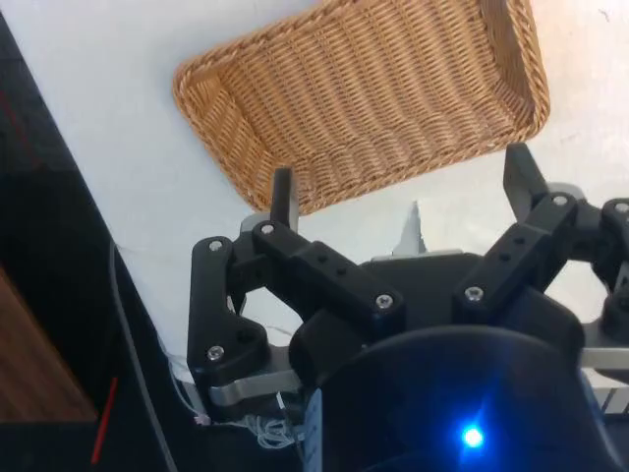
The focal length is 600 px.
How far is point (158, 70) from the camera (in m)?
0.57
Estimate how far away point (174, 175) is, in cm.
66.7
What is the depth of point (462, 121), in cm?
57.1
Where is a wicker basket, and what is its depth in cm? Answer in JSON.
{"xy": [364, 93], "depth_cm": 57.0}
